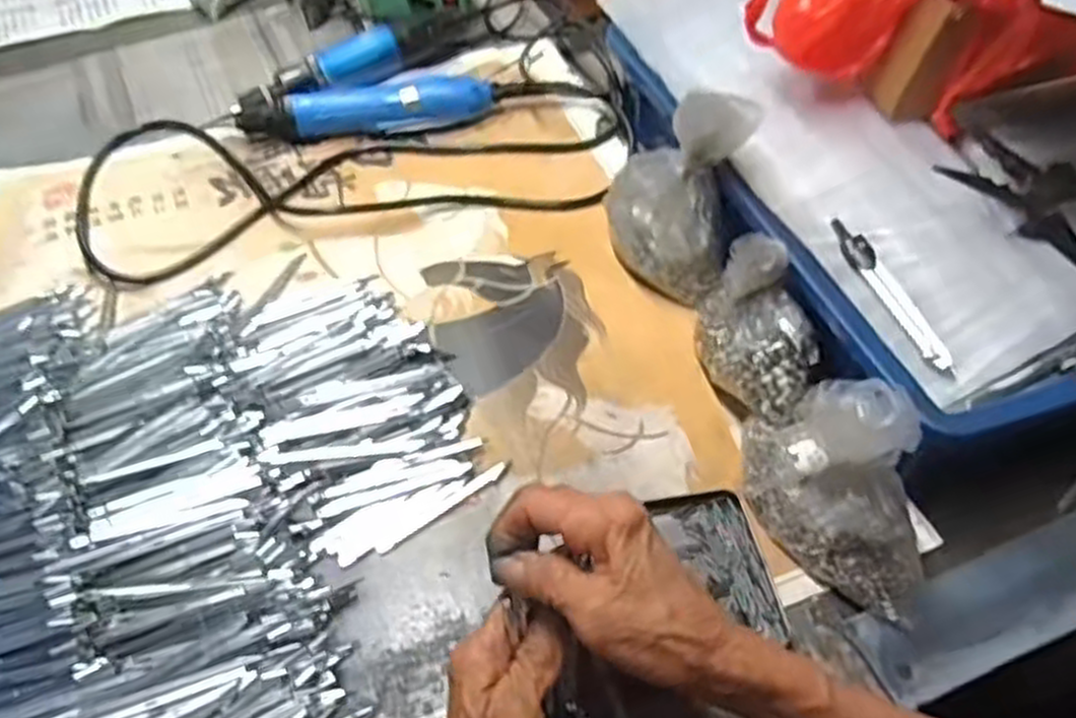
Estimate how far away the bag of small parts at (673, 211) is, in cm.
53.3
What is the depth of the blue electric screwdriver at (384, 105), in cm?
68.4
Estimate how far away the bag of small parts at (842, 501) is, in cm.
41.6
